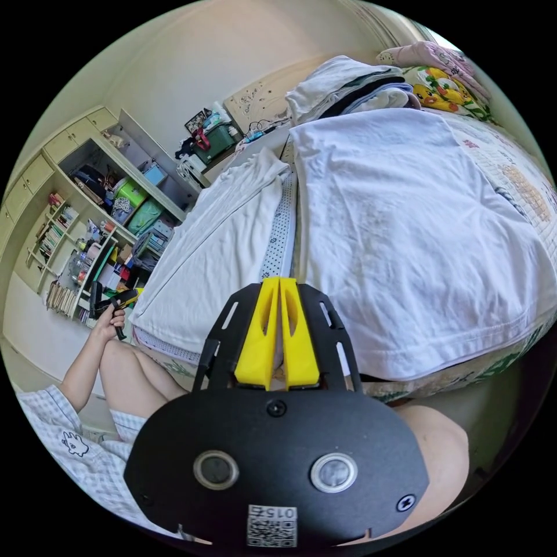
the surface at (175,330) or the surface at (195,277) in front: the surface at (175,330)
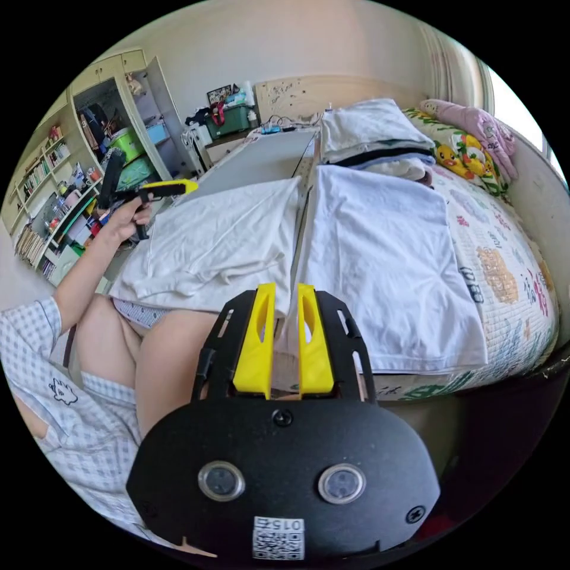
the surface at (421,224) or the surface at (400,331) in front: the surface at (400,331)
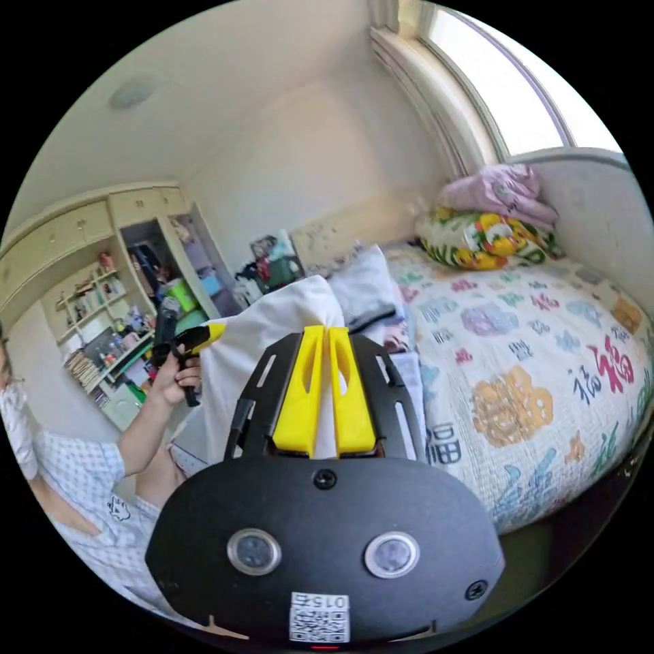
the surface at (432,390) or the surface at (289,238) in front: the surface at (432,390)
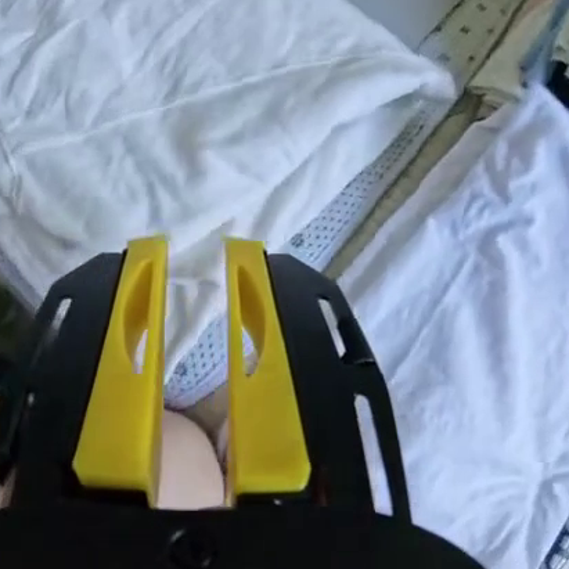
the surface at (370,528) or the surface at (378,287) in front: the surface at (370,528)
